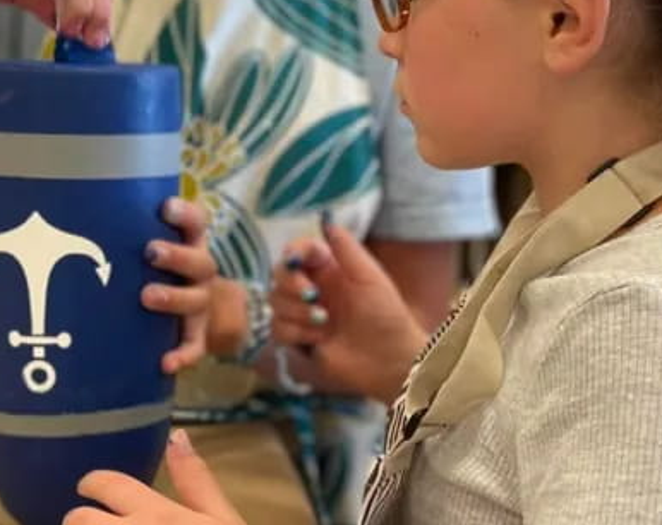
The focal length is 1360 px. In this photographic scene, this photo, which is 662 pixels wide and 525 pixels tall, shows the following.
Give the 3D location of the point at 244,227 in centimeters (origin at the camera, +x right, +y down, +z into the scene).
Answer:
(-7, -3, 115)

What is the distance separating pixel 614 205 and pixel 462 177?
50cm

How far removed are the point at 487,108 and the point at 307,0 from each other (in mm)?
414

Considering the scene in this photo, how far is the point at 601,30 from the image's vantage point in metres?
0.74

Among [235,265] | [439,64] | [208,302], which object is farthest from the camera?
[235,265]

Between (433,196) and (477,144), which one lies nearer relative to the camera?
(477,144)

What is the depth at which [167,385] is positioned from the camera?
931 mm

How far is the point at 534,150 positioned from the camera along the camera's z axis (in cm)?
81

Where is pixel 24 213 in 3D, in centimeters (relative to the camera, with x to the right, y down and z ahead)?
(-19, -3, 86)

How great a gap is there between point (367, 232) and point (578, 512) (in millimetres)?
646

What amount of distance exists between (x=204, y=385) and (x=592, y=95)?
0.50 m

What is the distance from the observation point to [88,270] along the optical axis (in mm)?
869

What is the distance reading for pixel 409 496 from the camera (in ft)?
2.72

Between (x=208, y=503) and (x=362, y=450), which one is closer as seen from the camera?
(x=208, y=503)

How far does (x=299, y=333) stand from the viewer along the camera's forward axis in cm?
113

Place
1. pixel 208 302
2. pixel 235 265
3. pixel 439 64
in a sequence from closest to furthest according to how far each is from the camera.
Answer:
pixel 439 64 → pixel 208 302 → pixel 235 265

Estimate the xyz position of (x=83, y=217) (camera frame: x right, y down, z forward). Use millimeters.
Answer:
(-154, -29, 861)

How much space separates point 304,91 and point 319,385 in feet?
0.83

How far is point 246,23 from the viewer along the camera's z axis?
1.15 metres

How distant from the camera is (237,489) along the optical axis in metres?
1.02

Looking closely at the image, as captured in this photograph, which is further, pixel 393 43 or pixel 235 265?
pixel 235 265

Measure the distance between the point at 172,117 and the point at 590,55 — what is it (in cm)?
29

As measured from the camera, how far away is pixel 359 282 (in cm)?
112
